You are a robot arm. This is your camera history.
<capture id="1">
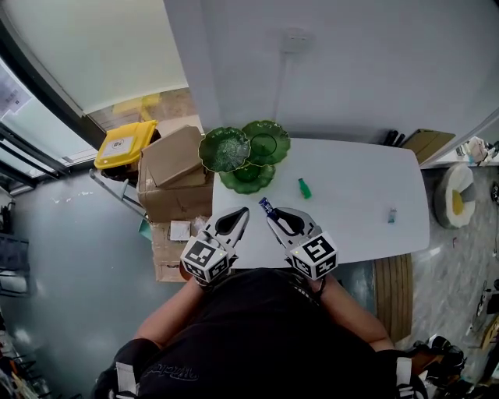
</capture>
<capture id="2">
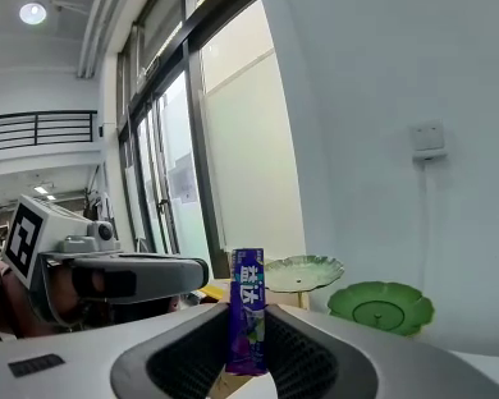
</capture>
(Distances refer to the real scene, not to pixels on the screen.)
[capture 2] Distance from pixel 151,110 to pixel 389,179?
246 centimetres
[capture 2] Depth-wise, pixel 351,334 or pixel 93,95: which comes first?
Pixel 351,334
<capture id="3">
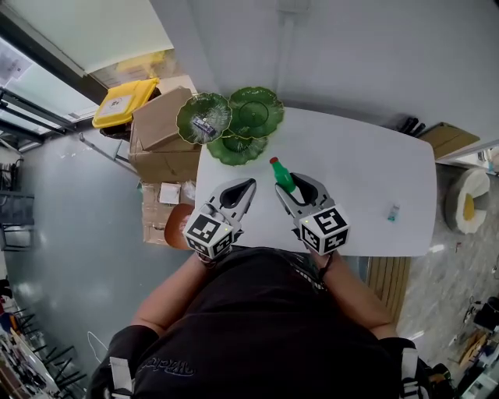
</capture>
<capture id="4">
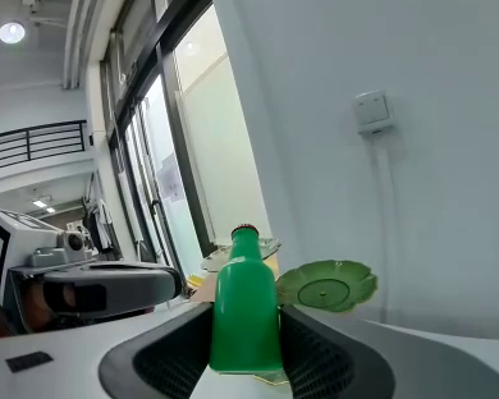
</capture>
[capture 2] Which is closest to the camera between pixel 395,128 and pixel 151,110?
Pixel 395,128
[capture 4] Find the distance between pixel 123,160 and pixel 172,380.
333 centimetres
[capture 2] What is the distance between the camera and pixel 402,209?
43 centimetres
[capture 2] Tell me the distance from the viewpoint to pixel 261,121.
112 centimetres
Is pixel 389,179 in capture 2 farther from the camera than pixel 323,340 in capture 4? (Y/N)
Y
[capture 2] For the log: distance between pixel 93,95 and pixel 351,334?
598 centimetres
